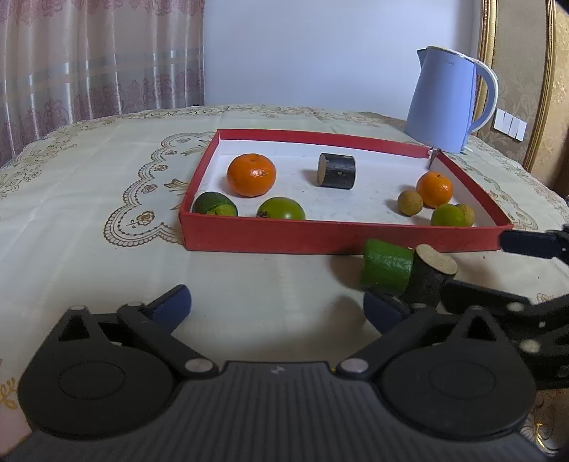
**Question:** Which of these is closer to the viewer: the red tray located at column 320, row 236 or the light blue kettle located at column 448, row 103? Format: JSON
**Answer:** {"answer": "red tray"}

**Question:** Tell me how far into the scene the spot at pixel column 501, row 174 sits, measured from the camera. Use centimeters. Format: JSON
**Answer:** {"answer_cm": 42.7}

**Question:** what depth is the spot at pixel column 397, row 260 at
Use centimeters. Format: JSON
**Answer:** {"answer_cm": 15.2}

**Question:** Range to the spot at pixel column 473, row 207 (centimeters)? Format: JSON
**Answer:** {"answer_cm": 25.9}

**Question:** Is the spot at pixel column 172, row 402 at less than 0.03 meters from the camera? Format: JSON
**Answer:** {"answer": false}

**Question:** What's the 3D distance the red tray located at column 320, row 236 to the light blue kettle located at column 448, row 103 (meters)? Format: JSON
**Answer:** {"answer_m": 0.496}

